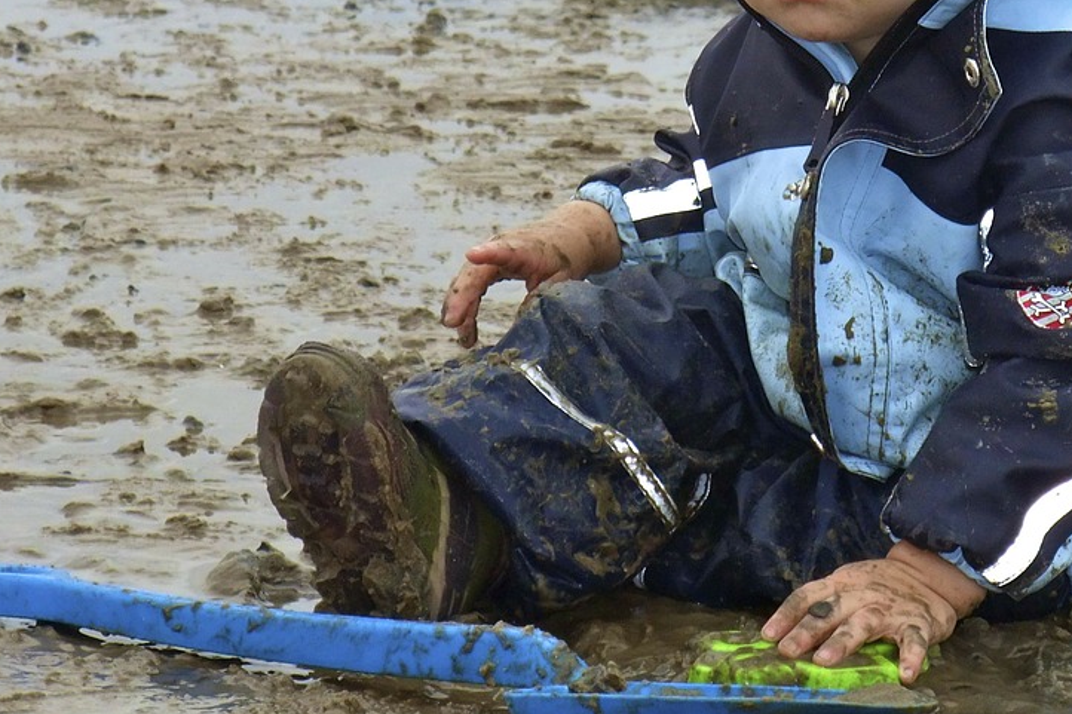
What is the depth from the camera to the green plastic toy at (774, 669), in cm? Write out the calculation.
Opposite edges: (694, 659), (899, 669)
True span across the line of sight ≈ 19.5 cm
Apparent span = √((899 − 694)² + (669 − 659)²) = 205 px
Focal length ≈ 2210 px
Depth = focal length × true span / apparent span = 2210 × 19.5 / 205 = 210.2 cm
